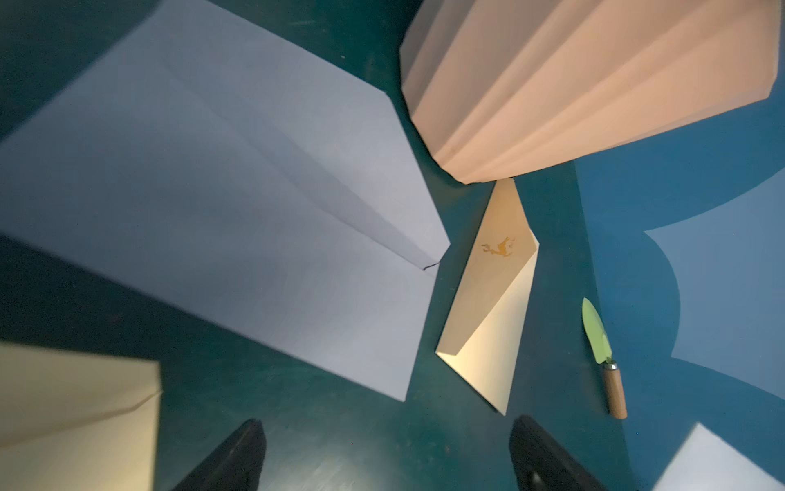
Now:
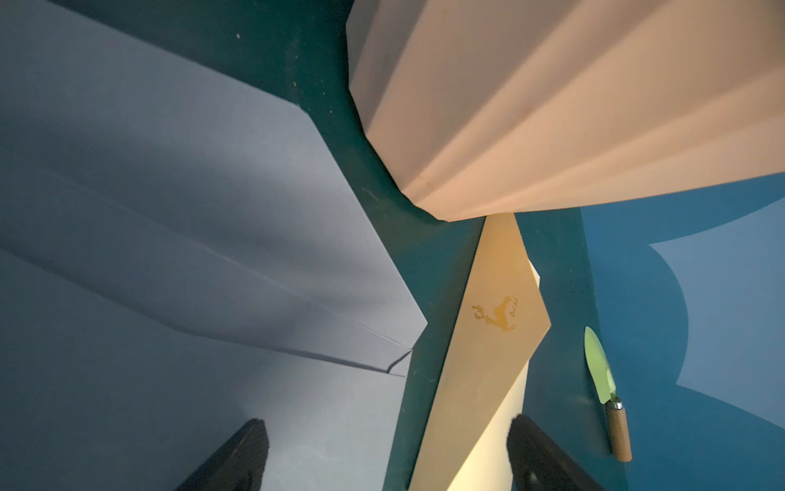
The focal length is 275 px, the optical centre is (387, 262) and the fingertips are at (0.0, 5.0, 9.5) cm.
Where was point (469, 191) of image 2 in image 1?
[477, 153]
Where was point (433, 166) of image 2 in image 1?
[455, 136]
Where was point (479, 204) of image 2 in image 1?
[487, 161]
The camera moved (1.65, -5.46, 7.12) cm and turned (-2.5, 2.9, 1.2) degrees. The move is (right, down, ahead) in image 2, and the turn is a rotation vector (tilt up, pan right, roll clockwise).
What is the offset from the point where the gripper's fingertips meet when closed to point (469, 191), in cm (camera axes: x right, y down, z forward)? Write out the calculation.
Same point in image 1: (477, 153)
Lens distortion: small, but non-square pixels can throw off triangulation
Depth by eye: about 13.3 cm
Right of the camera: about 3.9 cm
Down from the camera: about -3.2 cm
Offset = (right, down, depth) - fingertips = (3.9, -3.2, 13.3) - (0.0, 5.0, 9.5) = (3.9, -8.2, 3.8) cm
Is that point where the fingertips would close? no
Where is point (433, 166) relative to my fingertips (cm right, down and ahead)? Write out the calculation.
Same point in image 1: (455, 136)
Lens distortion: small, but non-square pixels can throw off triangulation
Depth by eye: about 12.6 cm
Right of the camera: about 2.1 cm
Down from the camera: about -4.1 cm
Offset = (right, down, depth) - fingertips = (2.1, -4.1, 12.6) - (0.0, 5.0, 9.5) = (2.1, -9.1, 3.1) cm
Is that point where the fingertips would close? no
